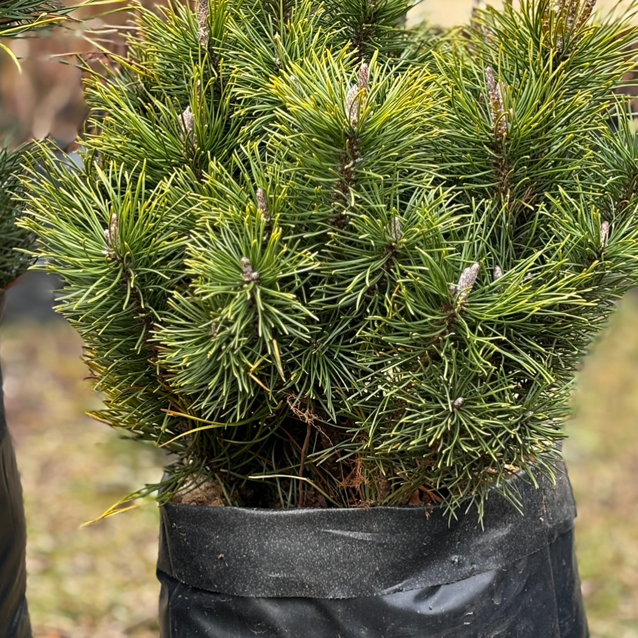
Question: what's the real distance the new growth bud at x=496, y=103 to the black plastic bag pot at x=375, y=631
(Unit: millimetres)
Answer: 273 mm

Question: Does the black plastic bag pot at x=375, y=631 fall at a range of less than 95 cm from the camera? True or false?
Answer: true

